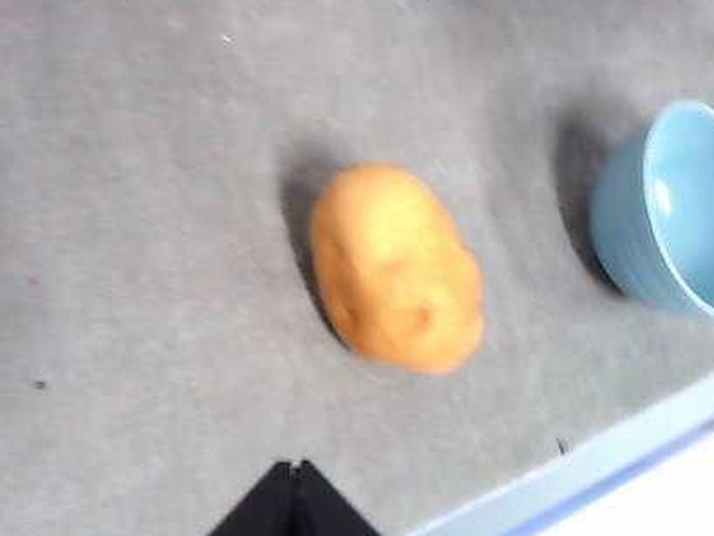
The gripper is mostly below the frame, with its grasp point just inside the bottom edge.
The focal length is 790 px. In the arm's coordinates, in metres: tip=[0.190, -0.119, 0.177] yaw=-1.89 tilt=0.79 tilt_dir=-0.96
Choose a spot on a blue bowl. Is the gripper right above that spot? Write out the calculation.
Blue bowl: at (681, 217)
Spot straight below the gripper: (31, 526)
Error right in the image: about 0.375 m
Error up in the image: about 0.183 m
Image right, in the arm's axes = (cos(yaw), sin(yaw)) = (cos(-1.89), sin(-1.89)) = (-0.314, -0.949)
Image up, in the arm's axes = (-sin(yaw), cos(yaw)) = (0.949, -0.314)
Move = error right * image right + error up * image up = 0.375 * (-0.314, -0.949) + 0.183 * (0.949, -0.314) = (0.056, -0.413) m
New position = tip + move = (0.190, -0.119) + (0.056, -0.413) = (0.246, -0.532) m
Distance to move = sqrt(0.056^2 + (-0.413)^2) = 0.417 m
Lined up (within 0.02 m)? 0.417 >= 0.02, so no
